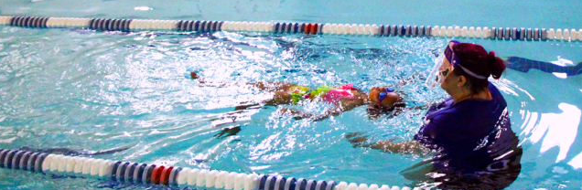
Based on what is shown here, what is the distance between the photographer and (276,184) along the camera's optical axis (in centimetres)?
258

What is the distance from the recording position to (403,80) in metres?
3.56

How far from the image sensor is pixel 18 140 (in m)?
3.26

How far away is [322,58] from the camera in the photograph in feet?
13.3

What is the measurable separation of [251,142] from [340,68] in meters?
1.02

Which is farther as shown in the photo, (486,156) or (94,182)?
(94,182)

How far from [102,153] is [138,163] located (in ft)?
1.18

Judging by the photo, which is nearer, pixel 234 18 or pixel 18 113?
pixel 18 113

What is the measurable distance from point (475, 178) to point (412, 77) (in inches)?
49.0

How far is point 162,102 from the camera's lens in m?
3.54

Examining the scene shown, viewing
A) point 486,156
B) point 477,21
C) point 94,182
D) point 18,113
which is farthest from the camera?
point 477,21

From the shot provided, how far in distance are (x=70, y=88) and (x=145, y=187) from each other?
51.4 inches

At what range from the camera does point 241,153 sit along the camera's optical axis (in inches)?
118

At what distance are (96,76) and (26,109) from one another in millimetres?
486

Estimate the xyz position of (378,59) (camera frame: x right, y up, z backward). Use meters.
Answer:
(0.56, 0.22, -3.99)

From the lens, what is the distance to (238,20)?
16.3 feet

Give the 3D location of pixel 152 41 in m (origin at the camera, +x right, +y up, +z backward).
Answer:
(-0.96, 0.38, -4.55)

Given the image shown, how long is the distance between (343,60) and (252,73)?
1.94 feet

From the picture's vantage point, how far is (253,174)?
2.66 meters

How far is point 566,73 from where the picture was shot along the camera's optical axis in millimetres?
3658

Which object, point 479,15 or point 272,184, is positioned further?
point 479,15

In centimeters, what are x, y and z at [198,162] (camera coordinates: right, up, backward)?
(-42, -31, -294)

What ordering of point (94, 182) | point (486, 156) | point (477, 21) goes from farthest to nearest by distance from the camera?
point (477, 21), point (94, 182), point (486, 156)
